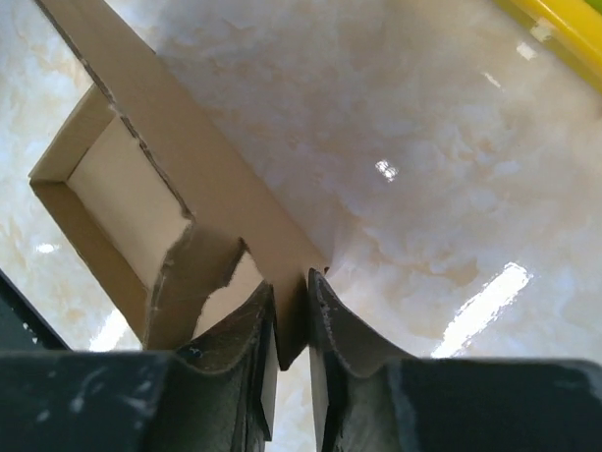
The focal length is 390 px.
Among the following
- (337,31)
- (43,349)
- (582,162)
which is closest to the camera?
(582,162)

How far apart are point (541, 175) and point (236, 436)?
216 millimetres

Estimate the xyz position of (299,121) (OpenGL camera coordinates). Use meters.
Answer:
(-0.001, 0.068, -0.252)

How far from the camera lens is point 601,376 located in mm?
33

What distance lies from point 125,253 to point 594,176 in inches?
12.67

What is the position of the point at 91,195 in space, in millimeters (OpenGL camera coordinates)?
(-172, 25, -316)

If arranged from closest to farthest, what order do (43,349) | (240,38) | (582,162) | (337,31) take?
(582,162), (337,31), (240,38), (43,349)

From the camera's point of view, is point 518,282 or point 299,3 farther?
point 299,3

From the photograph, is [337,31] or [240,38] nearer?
[337,31]

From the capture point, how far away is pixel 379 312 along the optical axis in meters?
0.249

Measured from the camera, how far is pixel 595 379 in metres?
0.033

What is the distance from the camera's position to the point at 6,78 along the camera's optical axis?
1.096 feet

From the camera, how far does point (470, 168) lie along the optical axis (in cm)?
22.2

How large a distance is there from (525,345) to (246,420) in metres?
0.215

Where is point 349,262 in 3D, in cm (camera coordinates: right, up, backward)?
(3.1, -2.4, -25.2)

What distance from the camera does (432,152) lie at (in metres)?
0.228

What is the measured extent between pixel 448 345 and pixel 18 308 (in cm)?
37.9

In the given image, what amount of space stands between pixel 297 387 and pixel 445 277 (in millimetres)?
130

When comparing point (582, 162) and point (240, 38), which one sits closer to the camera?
point (582, 162)

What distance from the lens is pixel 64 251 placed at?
0.334 metres

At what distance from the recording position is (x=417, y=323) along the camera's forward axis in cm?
24.1

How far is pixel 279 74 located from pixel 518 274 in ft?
0.632

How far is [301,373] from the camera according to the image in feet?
0.892
